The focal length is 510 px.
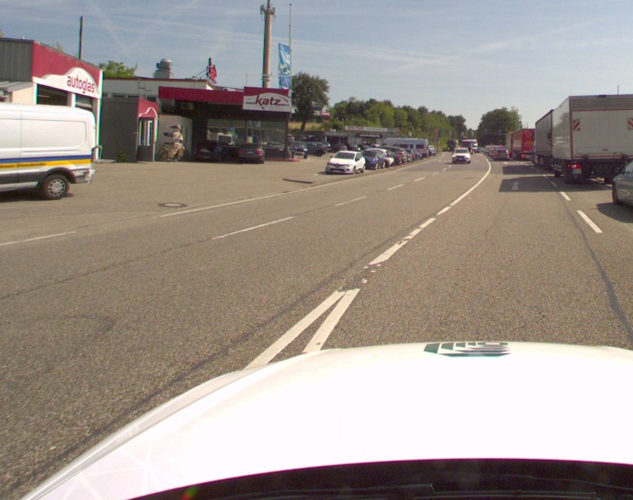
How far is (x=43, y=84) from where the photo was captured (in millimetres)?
23268

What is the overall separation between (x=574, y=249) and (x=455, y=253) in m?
1.81

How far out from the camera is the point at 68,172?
16508 mm

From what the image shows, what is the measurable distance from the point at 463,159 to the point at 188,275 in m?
46.4

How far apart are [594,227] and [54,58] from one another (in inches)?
913

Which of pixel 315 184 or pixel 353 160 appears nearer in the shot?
pixel 315 184

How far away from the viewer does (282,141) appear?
4143cm

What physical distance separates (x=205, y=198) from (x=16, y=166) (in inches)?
201

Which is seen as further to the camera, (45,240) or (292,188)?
(292,188)

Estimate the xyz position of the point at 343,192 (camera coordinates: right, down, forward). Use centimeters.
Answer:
(112, -215, 2037)

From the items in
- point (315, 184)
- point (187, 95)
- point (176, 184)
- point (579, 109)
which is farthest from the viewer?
point (187, 95)

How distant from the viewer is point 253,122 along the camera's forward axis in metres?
41.0

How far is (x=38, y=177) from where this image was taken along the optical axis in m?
15.7

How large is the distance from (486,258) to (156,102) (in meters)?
37.4

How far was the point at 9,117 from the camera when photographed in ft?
48.9

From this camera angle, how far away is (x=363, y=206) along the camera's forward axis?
14.9 m

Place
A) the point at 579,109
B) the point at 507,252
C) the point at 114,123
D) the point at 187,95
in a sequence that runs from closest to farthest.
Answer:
1. the point at 507,252
2. the point at 579,109
3. the point at 114,123
4. the point at 187,95

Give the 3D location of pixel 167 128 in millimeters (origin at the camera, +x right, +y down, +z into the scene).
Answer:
(-8985, -7699, 35260)

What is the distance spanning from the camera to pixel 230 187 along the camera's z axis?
21898mm

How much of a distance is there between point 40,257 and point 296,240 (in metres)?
3.71

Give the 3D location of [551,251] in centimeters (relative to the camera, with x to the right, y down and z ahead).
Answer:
(348, 11, 726)

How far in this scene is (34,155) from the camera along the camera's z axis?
15.6m

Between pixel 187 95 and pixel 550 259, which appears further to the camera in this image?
pixel 187 95
